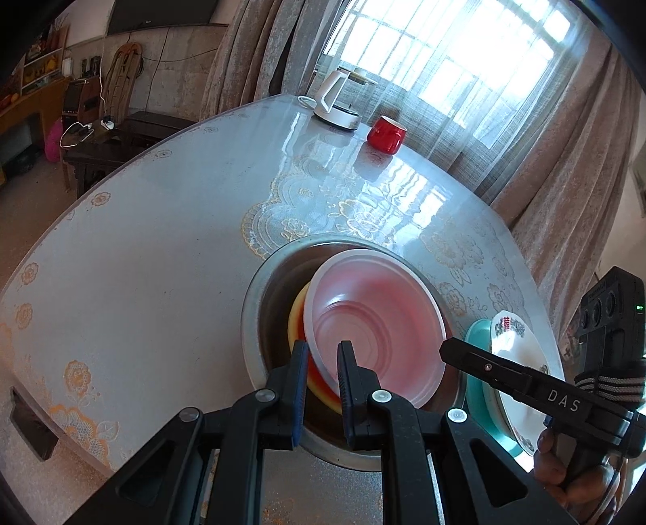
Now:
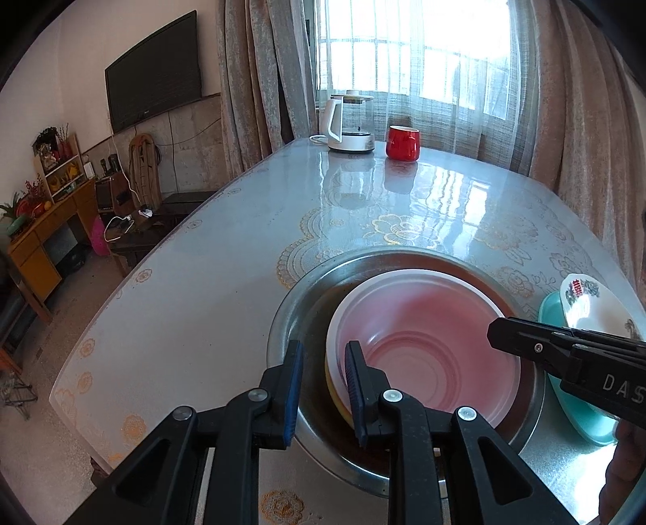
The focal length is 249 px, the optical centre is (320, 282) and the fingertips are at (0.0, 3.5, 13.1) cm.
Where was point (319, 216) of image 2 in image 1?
[290, 182]
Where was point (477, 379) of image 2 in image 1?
[407, 360]
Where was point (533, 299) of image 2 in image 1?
[464, 319]
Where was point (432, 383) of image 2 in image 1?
[367, 350]
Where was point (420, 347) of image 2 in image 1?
[362, 318]
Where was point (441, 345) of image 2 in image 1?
[381, 323]
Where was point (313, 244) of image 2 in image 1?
[280, 209]
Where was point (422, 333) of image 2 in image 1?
[368, 308]
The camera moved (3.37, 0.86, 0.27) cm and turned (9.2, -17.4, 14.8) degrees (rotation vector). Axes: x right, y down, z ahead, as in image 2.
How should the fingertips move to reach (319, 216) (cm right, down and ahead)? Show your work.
In image 1: (290, 182)
Lens distortion: too large to triangulate
Estimated depth ~ 34.0 cm
Right of the camera ~ -0.2 cm
Down from the camera ~ -9.2 cm
Offset = (right, down, depth) - fingertips = (-0.2, -9.2, 34.0) - (0.0, 3.5, 13.1) = (-0.2, -12.7, 20.9) cm
Would closing now pinch that exact spot? no
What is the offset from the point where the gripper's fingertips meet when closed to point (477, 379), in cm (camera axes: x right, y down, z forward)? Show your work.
In image 1: (407, 360)
Lens distortion: too large to triangulate
Estimated depth ~ 12.7 cm
Right of the camera ~ 10.1 cm
Down from the camera ~ 6.3 cm
Offset = (right, down, depth) - fingertips = (10.1, 6.3, 12.7) - (0.0, 3.5, 13.1) = (10.1, 2.8, -0.4) cm
Would closing now pinch that exact spot? no
